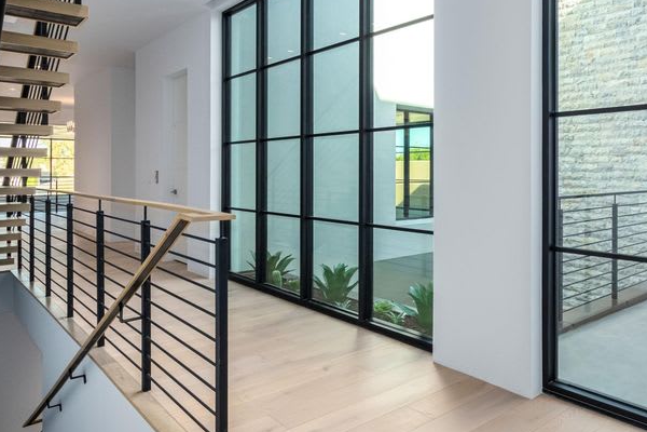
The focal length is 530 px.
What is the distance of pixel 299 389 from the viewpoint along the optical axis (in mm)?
3002

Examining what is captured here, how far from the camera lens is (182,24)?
20.4ft

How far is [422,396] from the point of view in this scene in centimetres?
281

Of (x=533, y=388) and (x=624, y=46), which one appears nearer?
(x=624, y=46)

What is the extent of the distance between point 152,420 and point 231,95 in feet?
12.3

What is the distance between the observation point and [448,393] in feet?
9.26

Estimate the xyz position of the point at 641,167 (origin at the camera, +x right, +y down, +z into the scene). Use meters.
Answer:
(1.48, -0.22, 2.31)

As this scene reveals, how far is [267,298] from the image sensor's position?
16.3 ft

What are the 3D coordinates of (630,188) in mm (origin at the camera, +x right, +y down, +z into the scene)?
(1447, -126, 2355)

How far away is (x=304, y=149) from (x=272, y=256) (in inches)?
45.3

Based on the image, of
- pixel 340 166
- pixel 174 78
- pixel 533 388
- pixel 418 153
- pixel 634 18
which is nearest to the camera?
pixel 634 18

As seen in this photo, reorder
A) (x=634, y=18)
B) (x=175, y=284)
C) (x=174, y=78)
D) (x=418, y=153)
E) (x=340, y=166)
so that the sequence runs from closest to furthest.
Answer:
(x=634, y=18)
(x=418, y=153)
(x=340, y=166)
(x=175, y=284)
(x=174, y=78)

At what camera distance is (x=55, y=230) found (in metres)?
10.7

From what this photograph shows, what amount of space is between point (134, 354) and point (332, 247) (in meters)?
1.58

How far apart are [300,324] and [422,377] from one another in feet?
4.32

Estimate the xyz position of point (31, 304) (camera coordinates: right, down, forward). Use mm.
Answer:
(-2570, 756, 5246)

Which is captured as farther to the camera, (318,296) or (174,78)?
(174,78)

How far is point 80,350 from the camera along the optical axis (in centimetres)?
345

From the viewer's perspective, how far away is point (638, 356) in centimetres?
240

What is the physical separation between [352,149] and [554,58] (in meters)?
1.82

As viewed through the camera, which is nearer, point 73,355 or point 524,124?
point 524,124

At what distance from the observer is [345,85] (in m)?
4.12

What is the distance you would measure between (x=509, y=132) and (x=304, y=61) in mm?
2380
